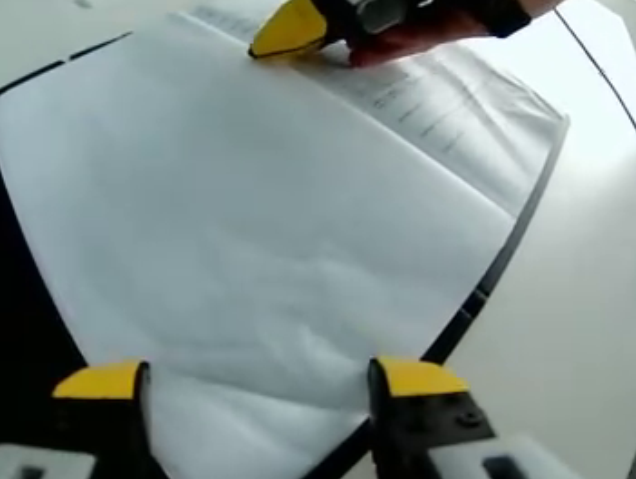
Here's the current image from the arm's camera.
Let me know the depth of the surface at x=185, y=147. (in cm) 18.2
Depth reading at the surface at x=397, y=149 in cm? 20.0
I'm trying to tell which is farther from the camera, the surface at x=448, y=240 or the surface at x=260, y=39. surface at x=260, y=39
